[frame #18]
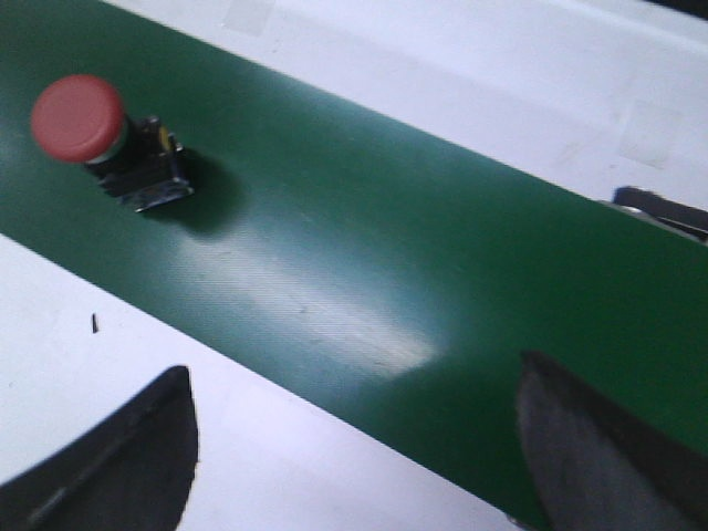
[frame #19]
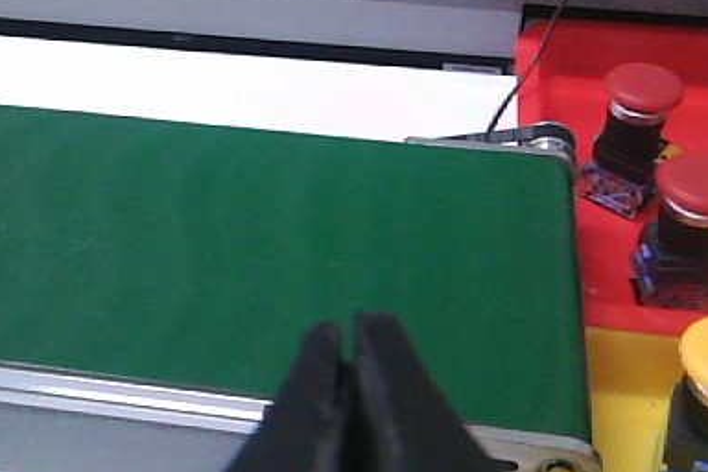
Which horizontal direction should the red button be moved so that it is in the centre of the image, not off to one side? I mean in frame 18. right
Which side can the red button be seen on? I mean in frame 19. right
